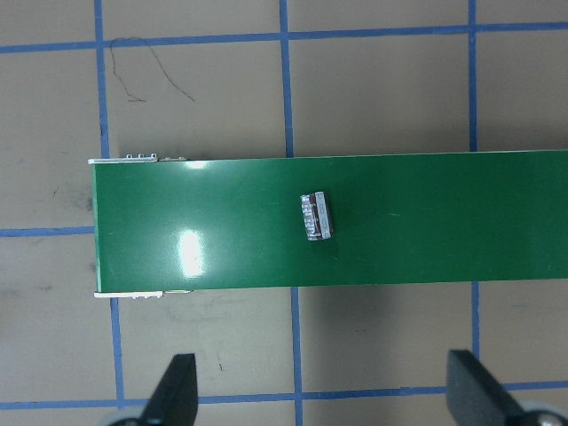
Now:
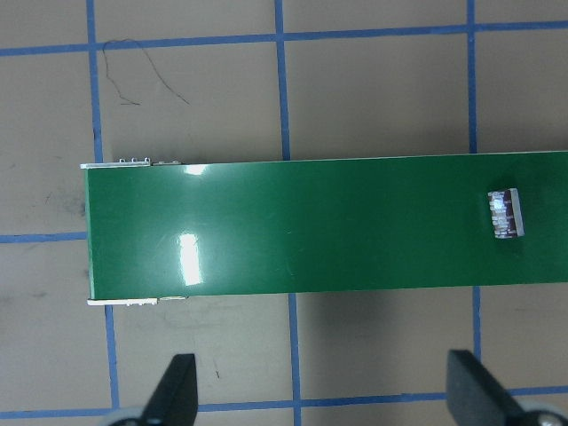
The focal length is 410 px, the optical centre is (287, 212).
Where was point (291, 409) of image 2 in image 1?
[292, 402]
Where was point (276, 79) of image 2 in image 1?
[280, 77]
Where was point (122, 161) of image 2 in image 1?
[129, 156]
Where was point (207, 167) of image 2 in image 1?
[212, 163]
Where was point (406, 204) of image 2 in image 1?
[407, 201]
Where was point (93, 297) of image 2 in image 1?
[100, 290]
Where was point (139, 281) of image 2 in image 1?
[145, 275]
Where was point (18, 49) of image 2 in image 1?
[26, 46]
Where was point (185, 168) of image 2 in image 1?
[191, 164]
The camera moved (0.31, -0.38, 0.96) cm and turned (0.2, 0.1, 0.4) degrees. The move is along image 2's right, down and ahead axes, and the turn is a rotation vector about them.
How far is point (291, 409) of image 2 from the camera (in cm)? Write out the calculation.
Match in image 1: (292, 402)
Lens distortion: small
Corrected for the turn = (292, 402) rotated by (-0.2, -0.1, -0.4) degrees = (293, 404)
Shift in y = 404 - 409 = -5 px, too small to triangulate
Estimated depth ≈ 54.7 cm
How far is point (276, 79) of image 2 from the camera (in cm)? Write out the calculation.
Match in image 1: (280, 77)
Lens distortion: small
Corrected for the turn = (280, 77) rotated by (-0.2, -0.1, -0.4) degrees = (278, 79)
Shift in x = 278 - 276 = 2 px, too small to triangulate
Estimated depth ≈ 52.9 cm
